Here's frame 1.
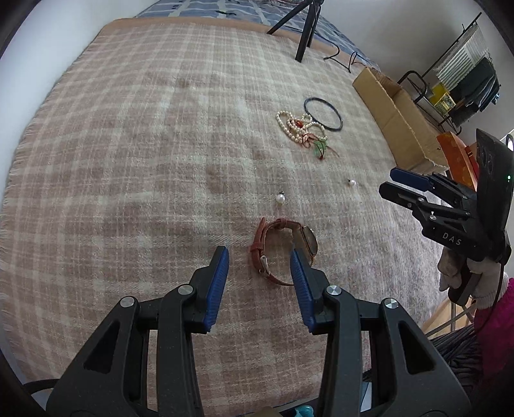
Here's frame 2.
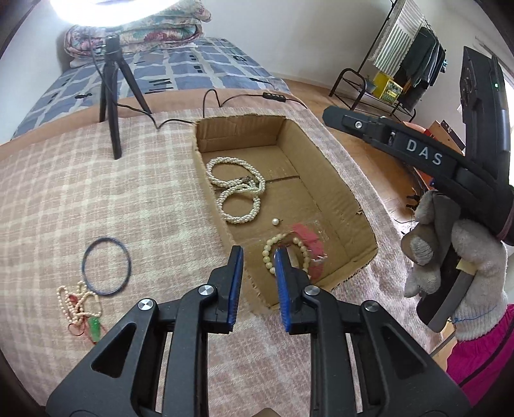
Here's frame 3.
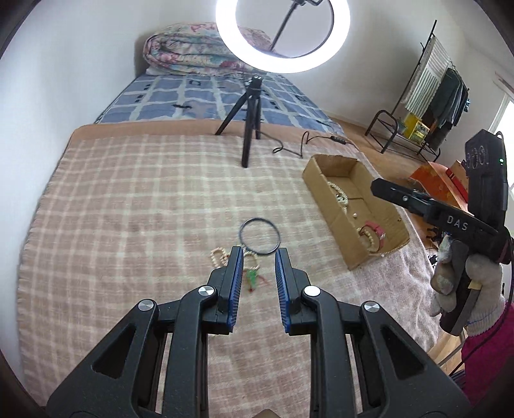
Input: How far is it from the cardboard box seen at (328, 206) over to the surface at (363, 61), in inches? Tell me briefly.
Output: About 75.4 in, straight-line.
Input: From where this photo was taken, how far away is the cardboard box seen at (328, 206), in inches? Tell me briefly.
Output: 14.8 in from the camera.
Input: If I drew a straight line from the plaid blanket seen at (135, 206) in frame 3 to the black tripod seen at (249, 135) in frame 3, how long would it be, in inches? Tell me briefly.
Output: Just about 10.9 in.
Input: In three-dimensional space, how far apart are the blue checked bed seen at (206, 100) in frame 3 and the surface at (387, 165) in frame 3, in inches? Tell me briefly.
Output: roughly 64.2 in
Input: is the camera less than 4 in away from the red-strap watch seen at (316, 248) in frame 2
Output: No.
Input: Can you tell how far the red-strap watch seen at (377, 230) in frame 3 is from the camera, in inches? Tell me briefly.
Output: 12.6 in from the camera.
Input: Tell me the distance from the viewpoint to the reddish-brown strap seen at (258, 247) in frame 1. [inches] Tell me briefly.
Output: Depth: 6.4 in.
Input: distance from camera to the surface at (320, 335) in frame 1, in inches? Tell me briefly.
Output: The camera is 6.1 in from the surface at (320, 335) in frame 1.
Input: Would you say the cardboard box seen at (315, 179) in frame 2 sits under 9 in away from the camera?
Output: No.
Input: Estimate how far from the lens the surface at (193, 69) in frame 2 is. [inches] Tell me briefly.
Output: Its depth is about 21.8 in.
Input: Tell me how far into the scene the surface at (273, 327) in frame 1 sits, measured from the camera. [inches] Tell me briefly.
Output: Approximately 5.9 in.
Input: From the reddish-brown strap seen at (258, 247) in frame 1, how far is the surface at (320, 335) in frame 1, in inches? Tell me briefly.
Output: Close to 4.4 in.
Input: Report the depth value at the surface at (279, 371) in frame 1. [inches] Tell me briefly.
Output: Somewhere near 5.2 in.
